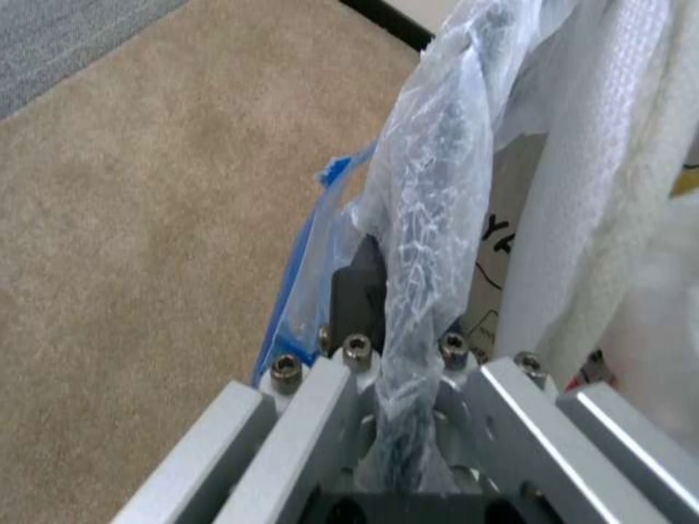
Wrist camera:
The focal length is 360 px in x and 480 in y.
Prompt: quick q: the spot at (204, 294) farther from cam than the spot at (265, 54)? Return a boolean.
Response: false

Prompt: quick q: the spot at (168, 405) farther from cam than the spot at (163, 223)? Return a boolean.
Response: false

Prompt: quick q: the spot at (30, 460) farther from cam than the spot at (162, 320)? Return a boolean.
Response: false

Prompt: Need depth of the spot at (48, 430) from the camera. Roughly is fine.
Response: approx. 34 centimetres

